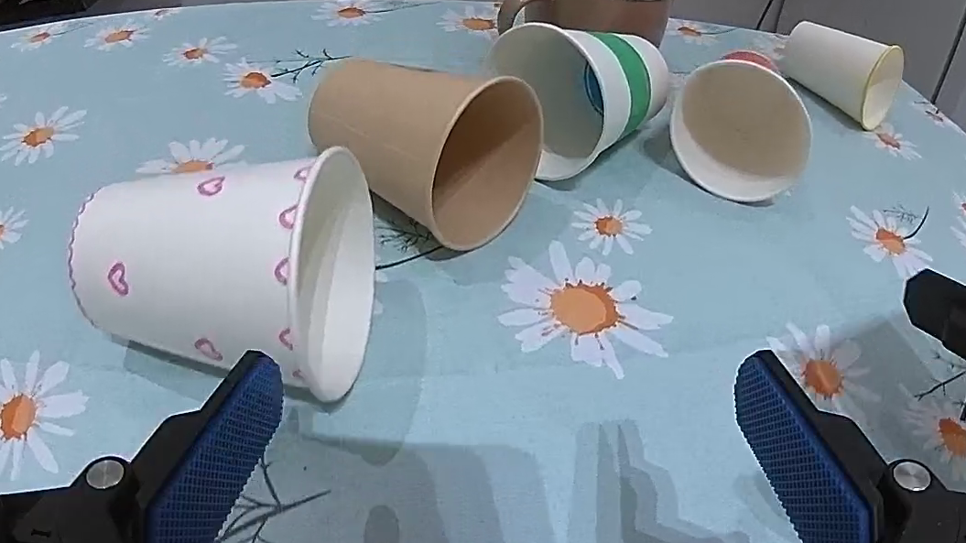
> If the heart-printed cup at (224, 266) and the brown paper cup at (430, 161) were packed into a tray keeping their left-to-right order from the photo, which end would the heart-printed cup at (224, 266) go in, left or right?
left
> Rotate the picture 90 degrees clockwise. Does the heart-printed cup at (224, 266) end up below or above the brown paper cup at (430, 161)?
above
